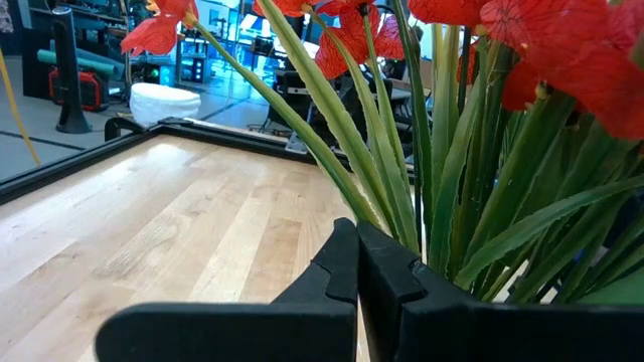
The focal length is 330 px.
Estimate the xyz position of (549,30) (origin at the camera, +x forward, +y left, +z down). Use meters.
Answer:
(0.087, -0.061, -0.042)

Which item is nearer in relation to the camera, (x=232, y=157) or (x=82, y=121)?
(x=232, y=157)

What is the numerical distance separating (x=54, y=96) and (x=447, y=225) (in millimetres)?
4800

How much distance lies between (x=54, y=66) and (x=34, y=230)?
4305 millimetres

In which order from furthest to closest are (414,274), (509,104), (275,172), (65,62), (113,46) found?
(113,46), (65,62), (275,172), (509,104), (414,274)

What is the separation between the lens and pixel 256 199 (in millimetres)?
566

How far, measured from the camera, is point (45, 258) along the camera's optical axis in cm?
33.1

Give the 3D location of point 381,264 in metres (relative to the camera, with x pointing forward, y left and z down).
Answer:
(0.075, -0.013, 0.019)

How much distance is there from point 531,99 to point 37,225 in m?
0.489

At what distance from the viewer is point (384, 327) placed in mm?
73

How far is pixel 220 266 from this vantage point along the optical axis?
383 millimetres

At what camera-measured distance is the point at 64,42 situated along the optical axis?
2.872 m

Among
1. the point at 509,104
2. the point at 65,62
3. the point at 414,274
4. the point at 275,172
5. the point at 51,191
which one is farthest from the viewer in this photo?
the point at 65,62

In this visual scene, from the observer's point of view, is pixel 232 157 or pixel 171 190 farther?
pixel 232 157

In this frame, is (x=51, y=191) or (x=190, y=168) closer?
(x=51, y=191)

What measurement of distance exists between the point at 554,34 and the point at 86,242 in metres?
0.447

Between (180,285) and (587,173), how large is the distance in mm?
352

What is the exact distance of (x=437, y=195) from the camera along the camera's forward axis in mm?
116

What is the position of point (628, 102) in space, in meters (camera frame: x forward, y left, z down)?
(0.082, -0.077, -0.021)

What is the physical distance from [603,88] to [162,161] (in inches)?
25.91

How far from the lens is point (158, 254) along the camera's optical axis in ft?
1.235

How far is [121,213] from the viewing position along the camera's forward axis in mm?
433

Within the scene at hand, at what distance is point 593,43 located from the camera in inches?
3.27
